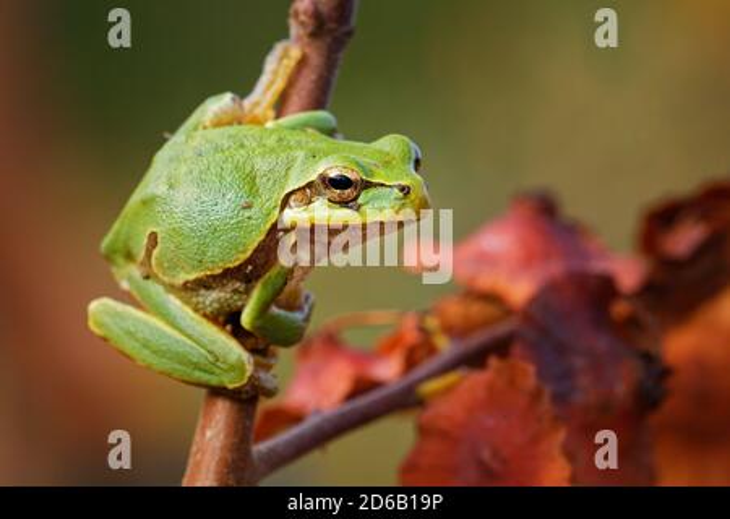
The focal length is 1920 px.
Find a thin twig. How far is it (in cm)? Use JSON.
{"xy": [377, 401], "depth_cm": 19.8}
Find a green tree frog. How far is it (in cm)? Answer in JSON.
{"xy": [237, 231], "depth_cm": 17.4}
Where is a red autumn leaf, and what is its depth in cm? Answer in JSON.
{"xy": [592, 373], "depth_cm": 20.4}
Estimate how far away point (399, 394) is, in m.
0.202
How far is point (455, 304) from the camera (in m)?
0.224
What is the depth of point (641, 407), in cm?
20.5
